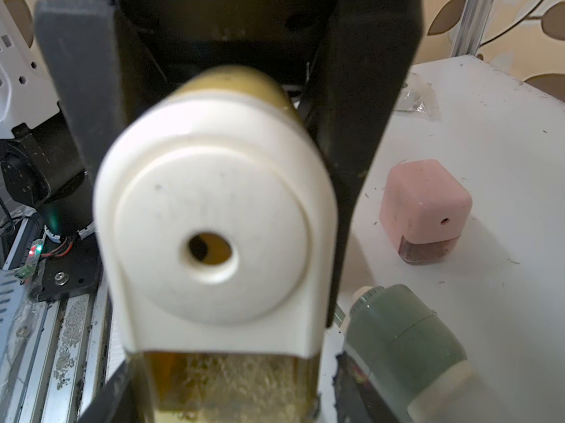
**Distance from the end of the fingers to the pencil sharpener @ (214, 228), please.
A. 0.126 meters
B. 0.060 meters**
B.

